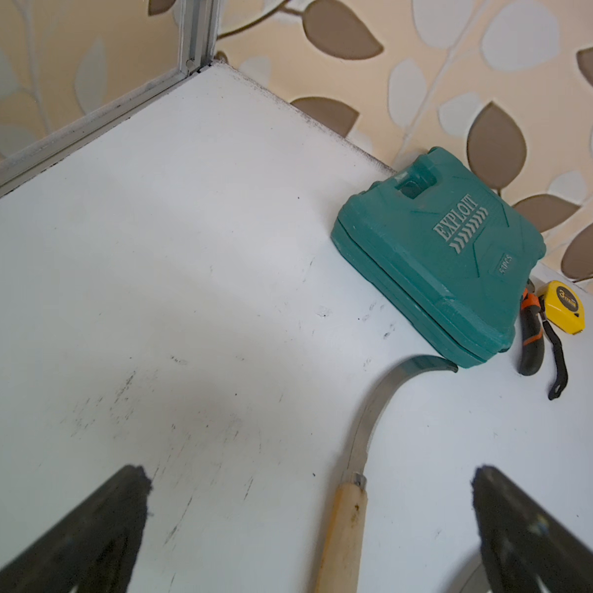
the teal case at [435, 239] distance to camera = 32.6 centimetres
